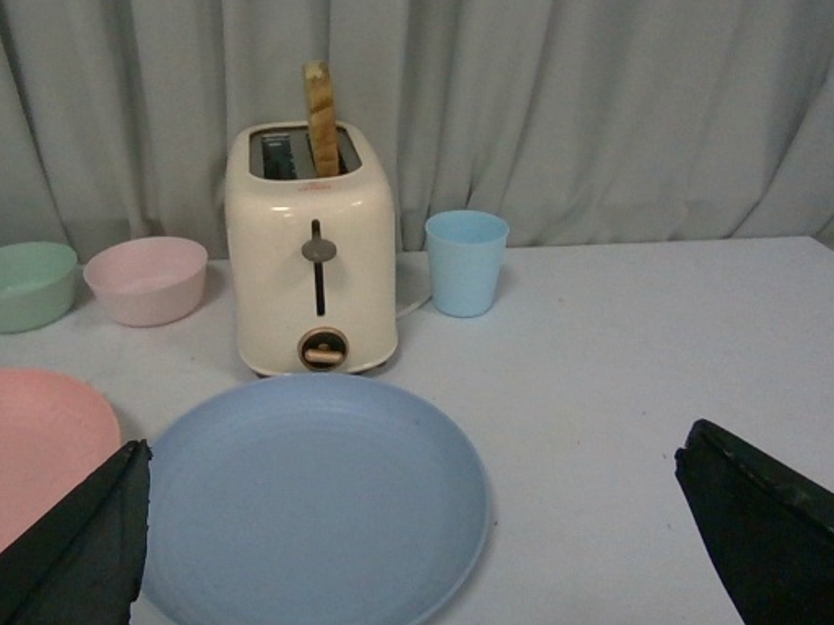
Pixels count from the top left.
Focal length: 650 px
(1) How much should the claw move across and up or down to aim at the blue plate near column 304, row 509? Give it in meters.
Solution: Left by 0.029 m / down by 0.255 m.
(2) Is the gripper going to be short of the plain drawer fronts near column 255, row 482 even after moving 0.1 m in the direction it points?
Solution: I don't see the plain drawer fronts anywhere in the frame.
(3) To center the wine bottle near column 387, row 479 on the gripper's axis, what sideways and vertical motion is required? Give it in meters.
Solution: I don't see the wine bottle anywhere in the frame.
